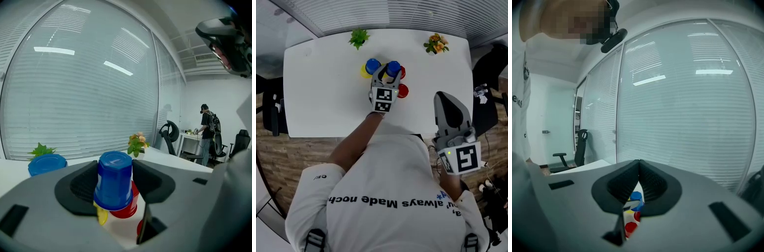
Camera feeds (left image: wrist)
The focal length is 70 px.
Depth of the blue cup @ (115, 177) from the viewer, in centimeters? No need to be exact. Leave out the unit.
7

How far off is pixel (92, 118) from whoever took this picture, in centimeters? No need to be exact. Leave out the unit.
35

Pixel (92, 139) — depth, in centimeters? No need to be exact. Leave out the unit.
36

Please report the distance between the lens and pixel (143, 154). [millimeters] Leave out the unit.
329

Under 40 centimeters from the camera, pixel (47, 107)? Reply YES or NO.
YES

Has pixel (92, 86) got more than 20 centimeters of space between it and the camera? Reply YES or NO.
YES

